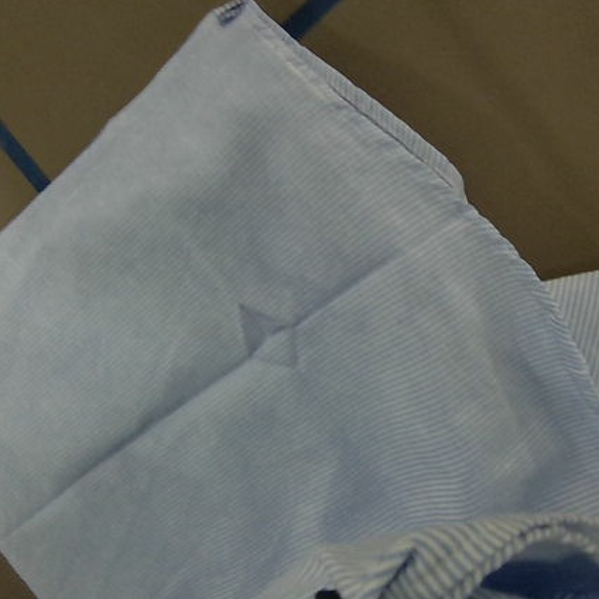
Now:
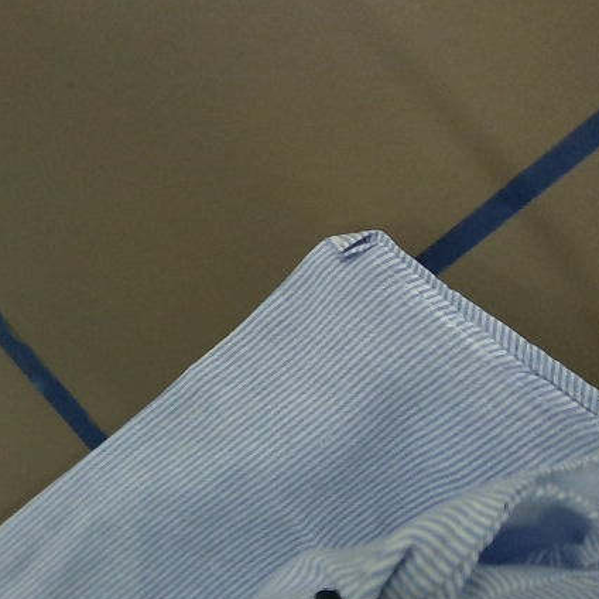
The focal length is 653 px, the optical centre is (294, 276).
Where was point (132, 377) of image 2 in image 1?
[69, 133]
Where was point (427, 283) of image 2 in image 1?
[282, 39]
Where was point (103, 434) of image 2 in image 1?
[48, 179]
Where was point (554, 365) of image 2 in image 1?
[373, 103]
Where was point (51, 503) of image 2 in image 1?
[12, 234]
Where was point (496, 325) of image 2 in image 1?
[331, 72]
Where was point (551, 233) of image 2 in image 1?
[383, 0]
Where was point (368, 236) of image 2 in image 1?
[240, 3]
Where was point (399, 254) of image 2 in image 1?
[261, 16]
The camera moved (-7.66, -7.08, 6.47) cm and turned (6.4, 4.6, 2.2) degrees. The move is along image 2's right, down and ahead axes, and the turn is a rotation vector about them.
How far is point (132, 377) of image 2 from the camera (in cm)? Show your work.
In image 1: (69, 133)
Lens distortion: small
Without the rotation = (69, 133) rotated by (-6.4, -4.6, -2.2) degrees = (9, 214)
Parallax in y = 214 − 377 = -163 px
Pixels from centre = 214 − 276 = -62 px
Depth = (focal length × move down − pixels from centre × move ahead) / parallax = (653 × (-7.08) − (-62) × 6.47) / (-163) = (-4623.24 − (-401.14)) / (-163) = -4222.1 / (-163) = 25.9 cm
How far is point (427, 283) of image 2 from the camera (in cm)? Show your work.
In image 1: (282, 39)
Lens distortion: small
Without the rotation = (282, 39) rotated by (-6.4, -4.6, -2.2) degrees = (223, 119)
Parallax in x = 223 − 427 = -204 px
Pixels from centre = 223 − 294 = -71 px
Depth = (focal length × move right − pixels from centre × move ahead) / parallax = (653 × (-7.66) − (-71) × 6.47) / (-204) = (-5001.98 − (-459.37)) / (-204) = -4542.61 / (-204) = 22.3 cm
